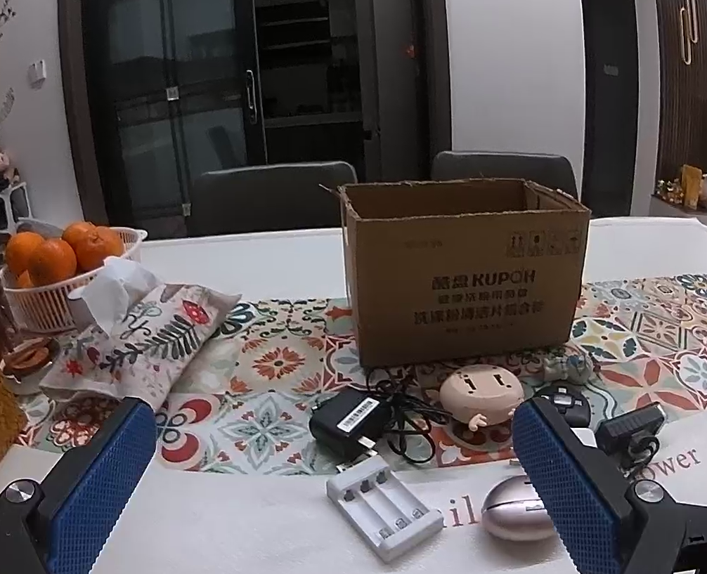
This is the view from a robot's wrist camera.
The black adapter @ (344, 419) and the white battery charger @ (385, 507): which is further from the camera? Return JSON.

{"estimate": "black adapter"}

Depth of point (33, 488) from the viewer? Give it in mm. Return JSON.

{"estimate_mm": 62}

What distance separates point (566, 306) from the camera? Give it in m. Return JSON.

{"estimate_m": 0.394}

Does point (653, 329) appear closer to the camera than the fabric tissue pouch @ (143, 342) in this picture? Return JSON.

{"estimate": false}

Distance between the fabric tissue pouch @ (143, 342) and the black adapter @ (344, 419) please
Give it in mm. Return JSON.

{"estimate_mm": 204}

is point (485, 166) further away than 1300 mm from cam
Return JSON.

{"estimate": false}

